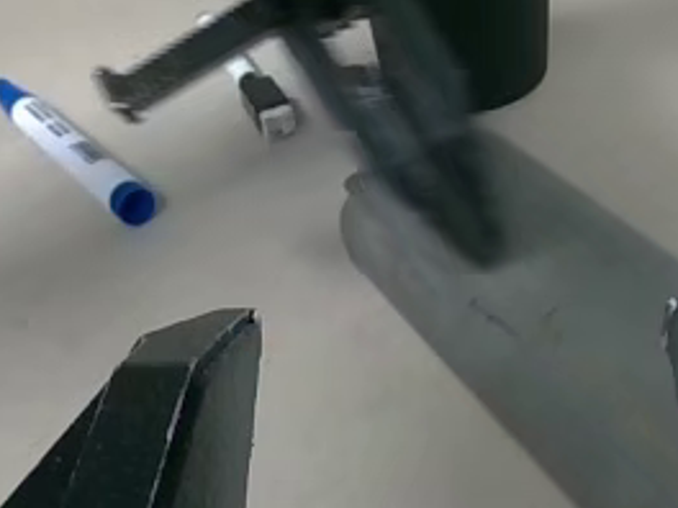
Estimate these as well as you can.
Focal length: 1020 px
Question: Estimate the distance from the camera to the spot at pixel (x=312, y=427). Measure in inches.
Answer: 9.4

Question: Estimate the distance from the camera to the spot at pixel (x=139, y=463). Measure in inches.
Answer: 2.8

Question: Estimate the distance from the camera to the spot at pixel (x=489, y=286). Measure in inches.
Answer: 8.8

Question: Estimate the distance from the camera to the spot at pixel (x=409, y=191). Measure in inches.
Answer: 8.9

